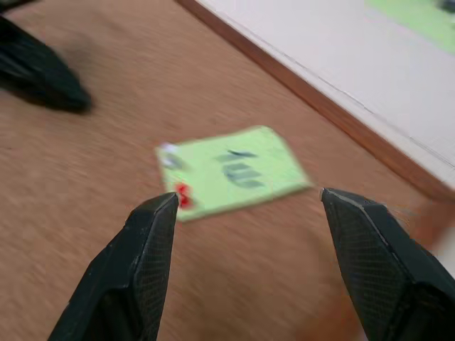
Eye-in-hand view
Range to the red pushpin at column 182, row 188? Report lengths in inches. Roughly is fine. 6in.
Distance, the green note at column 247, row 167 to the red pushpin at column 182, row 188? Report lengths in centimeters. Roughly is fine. 4cm.
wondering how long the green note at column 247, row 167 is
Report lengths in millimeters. 81mm.
